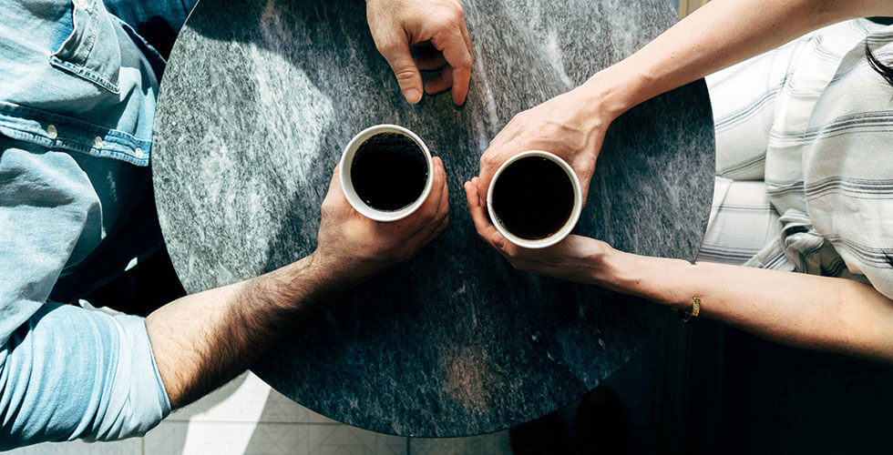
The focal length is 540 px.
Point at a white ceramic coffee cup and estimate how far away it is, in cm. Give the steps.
Pixel: (350, 185)
Endpoints: (374, 126), (388, 220)
Apparent size = √((388 − 374)² + (220 − 126)²) = 95 px
Real size ≈ 8.5 cm
Distance from the camera = focal length × real size ÷ apparent size = 540 × 8.5 ÷ 95 = 48.3 cm
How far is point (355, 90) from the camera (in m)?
0.61
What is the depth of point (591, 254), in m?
0.56
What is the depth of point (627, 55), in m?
0.62
